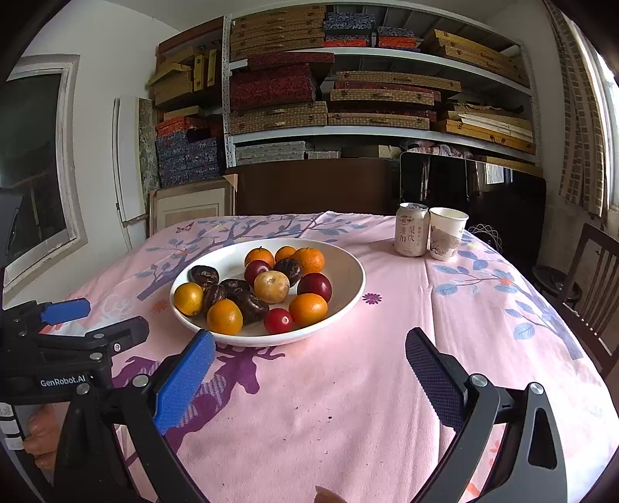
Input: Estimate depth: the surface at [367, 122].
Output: about 102.5 centimeters
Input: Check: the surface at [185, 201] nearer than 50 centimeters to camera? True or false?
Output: false
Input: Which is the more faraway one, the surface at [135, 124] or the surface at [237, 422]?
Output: the surface at [135, 124]
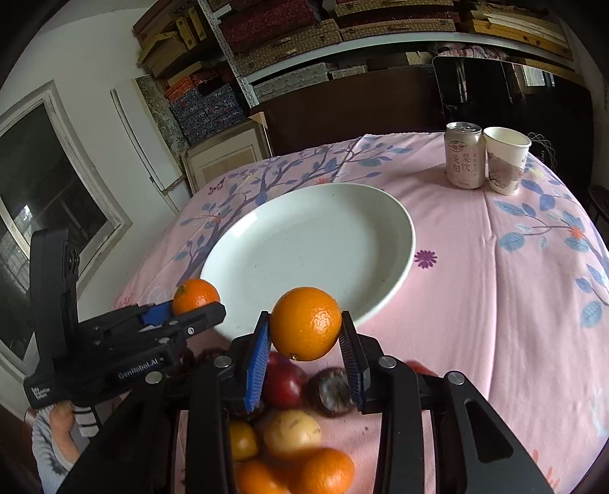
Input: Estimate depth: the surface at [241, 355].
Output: about 8.5 centimeters
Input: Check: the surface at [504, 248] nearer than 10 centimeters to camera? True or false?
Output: false
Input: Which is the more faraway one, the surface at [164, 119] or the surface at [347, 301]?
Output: the surface at [164, 119]
